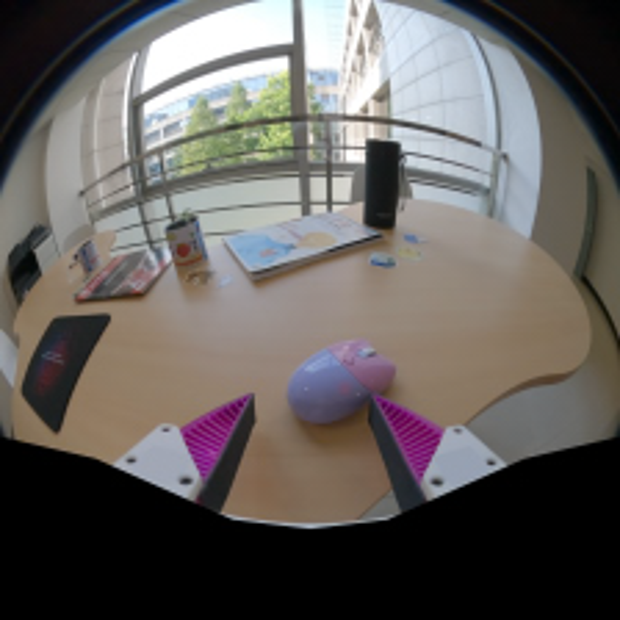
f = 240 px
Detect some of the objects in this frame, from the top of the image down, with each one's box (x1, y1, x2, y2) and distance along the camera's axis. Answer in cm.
1. black cylindrical speaker: [363, 138, 401, 230], 42.2 cm
2. illustrated book: [224, 213, 382, 280], 42.1 cm
3. decorated mug: [166, 219, 208, 266], 37.8 cm
4. red magazine: [75, 246, 172, 302], 41.6 cm
5. small yellow sticker: [396, 246, 421, 260], 43.1 cm
6. purple and pink computer mouse: [288, 338, 396, 423], 18.0 cm

